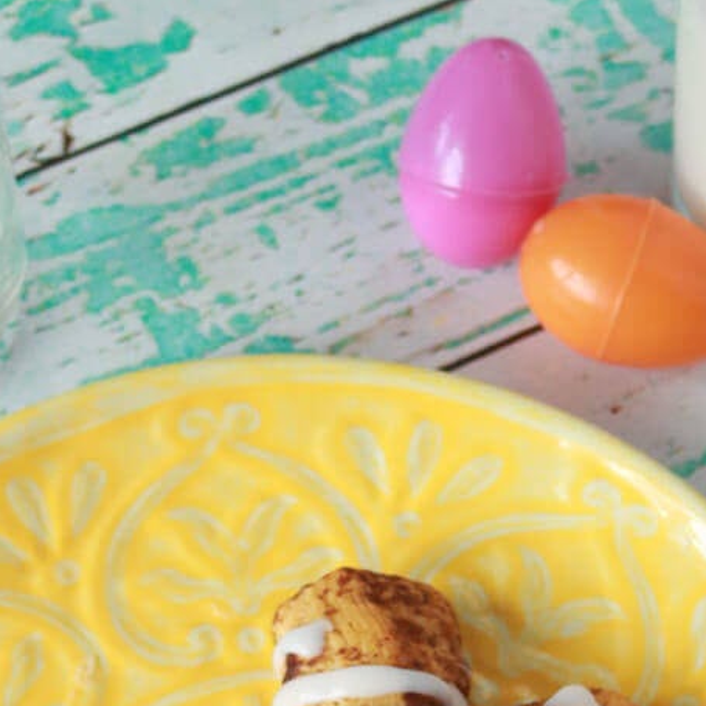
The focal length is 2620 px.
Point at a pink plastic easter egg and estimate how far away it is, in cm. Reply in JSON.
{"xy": [481, 154], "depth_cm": 63.5}
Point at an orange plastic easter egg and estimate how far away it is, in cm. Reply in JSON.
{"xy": [633, 283], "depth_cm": 62.8}
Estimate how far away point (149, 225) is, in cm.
67.9
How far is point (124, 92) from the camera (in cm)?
69.3
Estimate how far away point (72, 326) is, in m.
0.67
